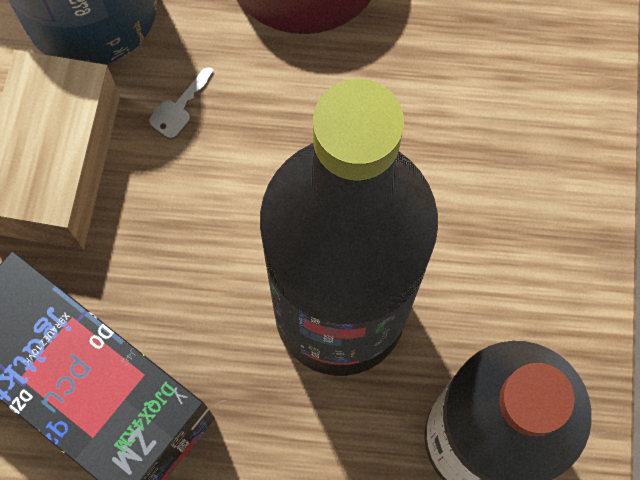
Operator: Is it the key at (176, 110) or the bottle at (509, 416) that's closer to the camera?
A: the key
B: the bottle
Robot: B: the bottle
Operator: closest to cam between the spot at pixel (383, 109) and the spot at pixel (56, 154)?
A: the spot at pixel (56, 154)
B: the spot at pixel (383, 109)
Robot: B: the spot at pixel (383, 109)
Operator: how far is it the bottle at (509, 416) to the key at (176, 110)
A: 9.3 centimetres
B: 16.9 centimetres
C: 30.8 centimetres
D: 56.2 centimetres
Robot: C: 30.8 centimetres
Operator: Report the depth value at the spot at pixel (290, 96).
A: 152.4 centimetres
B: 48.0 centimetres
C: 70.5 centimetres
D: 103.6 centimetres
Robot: C: 70.5 centimetres
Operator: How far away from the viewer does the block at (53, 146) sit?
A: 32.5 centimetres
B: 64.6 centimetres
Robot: B: 64.6 centimetres
